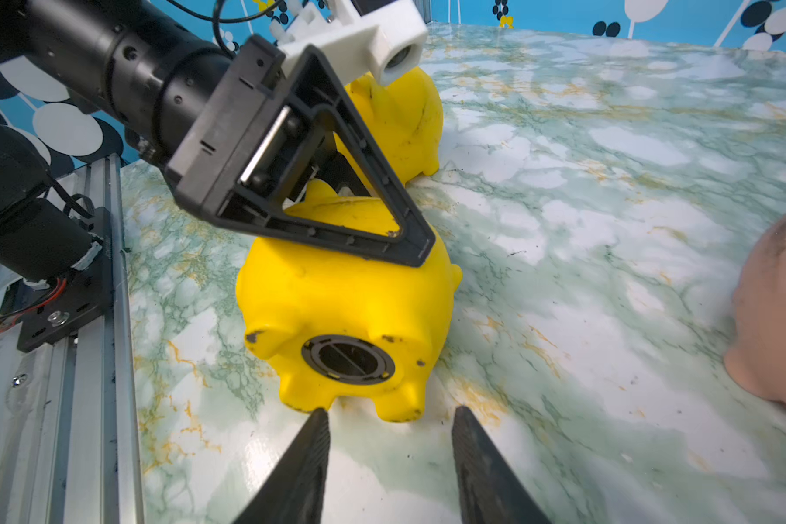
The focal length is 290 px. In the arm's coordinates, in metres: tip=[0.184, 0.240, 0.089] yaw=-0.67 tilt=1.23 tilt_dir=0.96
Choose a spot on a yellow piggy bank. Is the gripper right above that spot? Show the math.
Yellow piggy bank: at (347, 321)
Where the gripper would land: (408, 473)
Gap right in the image ≈ -0.014 m
Gap up in the image ≈ 0.034 m
Image right, in the arm's axes = (cos(yaw), sin(yaw)) = (cos(-0.67), sin(-0.67)) = (0.784, -0.621)
Image up, in the arm's axes = (-sin(yaw), cos(yaw)) = (0.621, 0.784)
Move = gap right × image right + gap up × image up = -0.014 × (0.784, -0.621) + 0.034 × (0.621, 0.784) = (0.010, 0.035) m
Target = tip + move = (0.184, 0.240) + (0.010, 0.035) = (0.194, 0.275) m
Length of the move = √(0.010² + 0.035²) = 0.036 m
Lined up (within 0.02 m)? 0.036 ≥ 0.02, so no
